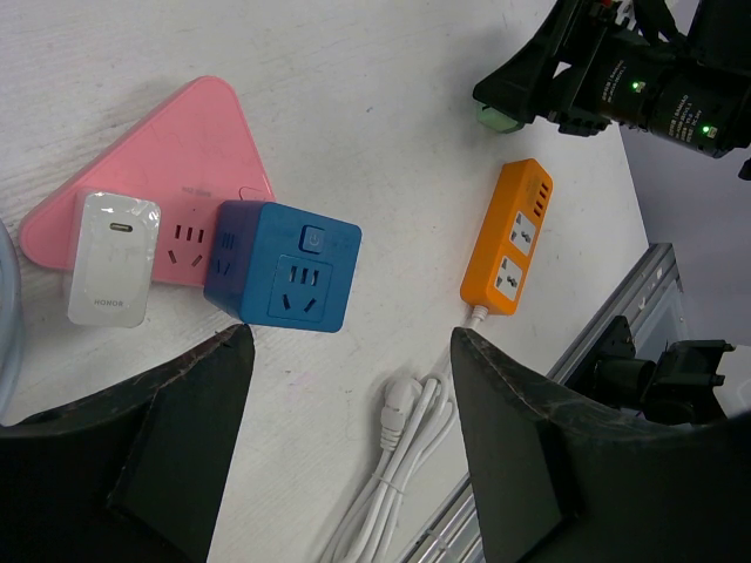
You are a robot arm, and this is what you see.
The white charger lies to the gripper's left.
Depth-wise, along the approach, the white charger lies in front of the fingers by 0.048 meters.
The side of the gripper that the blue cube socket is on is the left.
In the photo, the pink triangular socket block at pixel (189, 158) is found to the left of the gripper.
